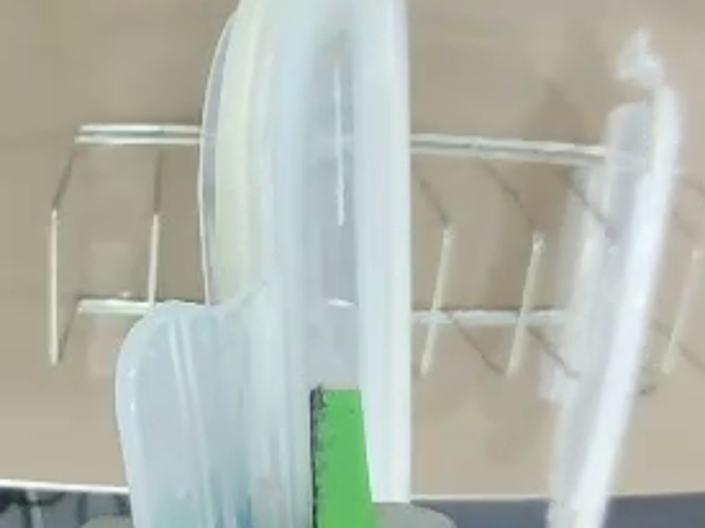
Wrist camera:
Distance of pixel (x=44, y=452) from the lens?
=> about 475 millimetres
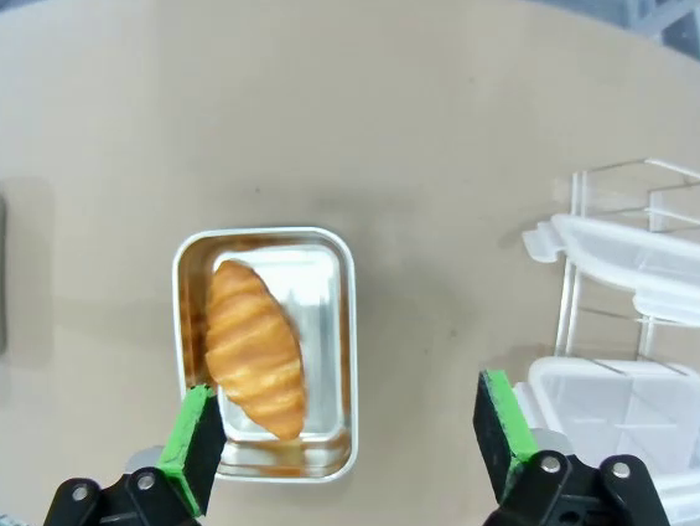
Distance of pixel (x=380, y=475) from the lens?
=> about 361 millimetres
